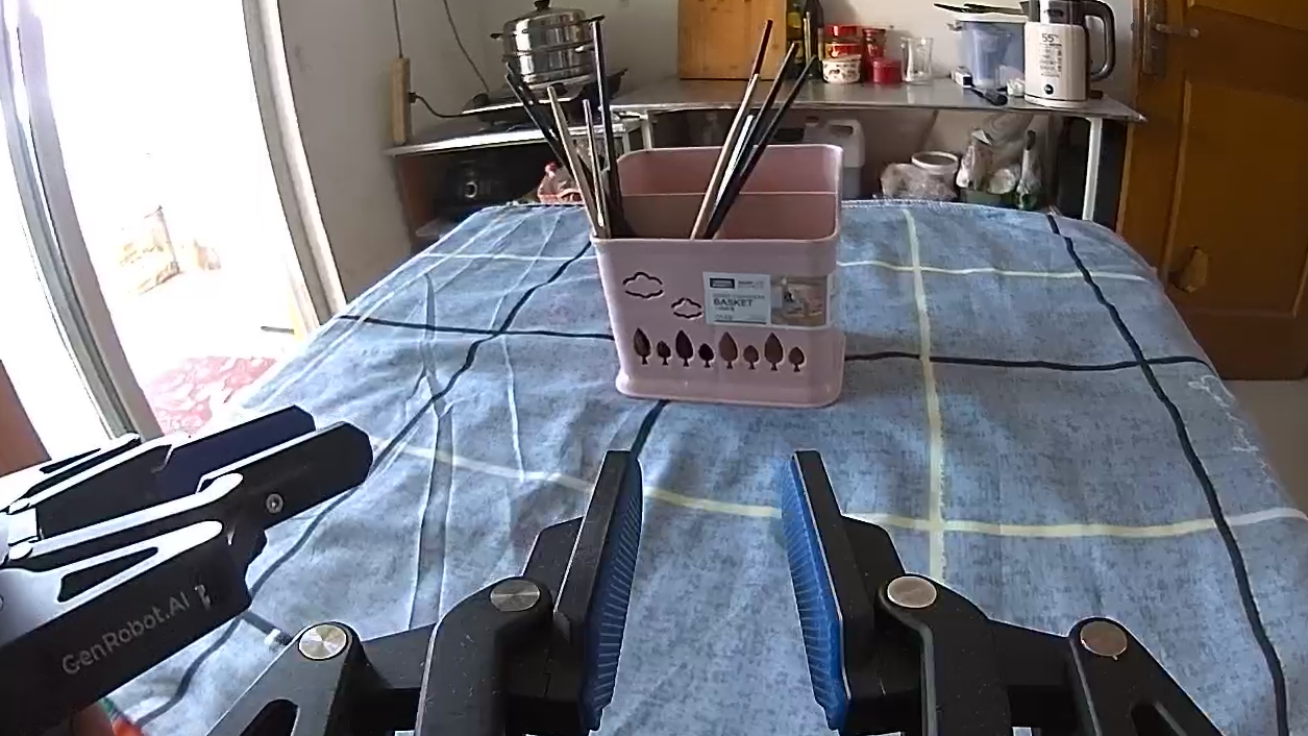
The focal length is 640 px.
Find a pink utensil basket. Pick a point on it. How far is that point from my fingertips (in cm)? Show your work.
Where the fingertips would meet: at (712, 487), depth ~ 12.9 cm
Pink utensil basket: at (726, 300), depth ~ 37.3 cm
Ahead = object depth - fingertip depth = 37.3 - 12.9 = 24.4 cm
Right of the fingertips ~ 1.0 cm
Down from the fingertips ~ -4.2 cm
Straight-line distance = sqrt(ahead**2 + right**2 + down**2) = sqrt(24.4**2 + 1.0**2 + (-4.2)**2) = 24.8 cm
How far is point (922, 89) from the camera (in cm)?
141.1
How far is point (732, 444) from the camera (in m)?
0.36
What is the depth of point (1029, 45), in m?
1.14
